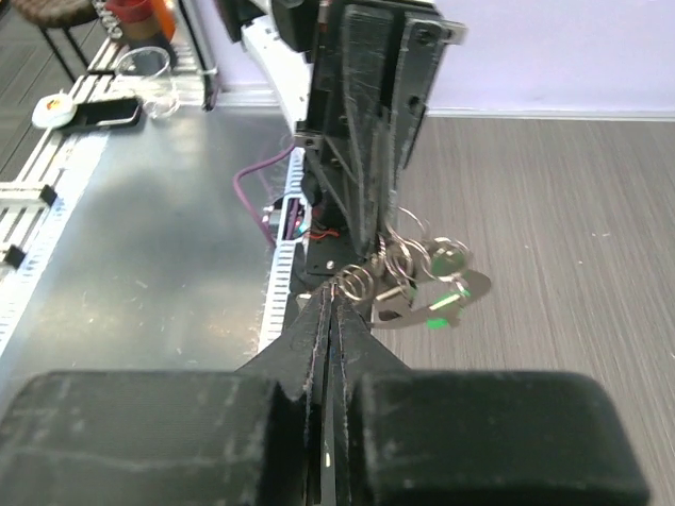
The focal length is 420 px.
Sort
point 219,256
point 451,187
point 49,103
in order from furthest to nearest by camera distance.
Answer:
point 49,103, point 451,187, point 219,256

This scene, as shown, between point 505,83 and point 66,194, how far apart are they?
2.569ft

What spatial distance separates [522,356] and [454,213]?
0.226 m

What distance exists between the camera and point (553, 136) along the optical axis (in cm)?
69.7

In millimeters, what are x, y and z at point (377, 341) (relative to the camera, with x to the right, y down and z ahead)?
(9, 20, 95)

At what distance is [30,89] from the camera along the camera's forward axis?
83.44 inches

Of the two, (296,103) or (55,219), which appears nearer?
(296,103)

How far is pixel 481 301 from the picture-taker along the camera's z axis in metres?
0.546

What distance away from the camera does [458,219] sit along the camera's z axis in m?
0.616

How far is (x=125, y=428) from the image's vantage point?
31 millimetres

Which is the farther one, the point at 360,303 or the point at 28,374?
the point at 28,374

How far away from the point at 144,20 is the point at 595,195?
84.5 centimetres

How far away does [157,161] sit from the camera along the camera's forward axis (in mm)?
704

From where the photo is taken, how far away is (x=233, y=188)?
0.662 meters

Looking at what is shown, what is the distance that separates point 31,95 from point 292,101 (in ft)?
7.440

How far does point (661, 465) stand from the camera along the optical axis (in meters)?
0.439

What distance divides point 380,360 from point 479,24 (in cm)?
73.8

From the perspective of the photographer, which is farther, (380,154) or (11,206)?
(11,206)

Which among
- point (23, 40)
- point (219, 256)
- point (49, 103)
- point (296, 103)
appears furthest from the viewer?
point (23, 40)

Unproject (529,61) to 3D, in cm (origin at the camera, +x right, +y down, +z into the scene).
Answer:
(33.3, -33.3, 71.5)

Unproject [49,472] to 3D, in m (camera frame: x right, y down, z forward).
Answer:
(-0.021, 0.016, 0.030)

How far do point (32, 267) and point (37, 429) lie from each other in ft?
2.332

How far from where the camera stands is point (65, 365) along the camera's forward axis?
0.523 m
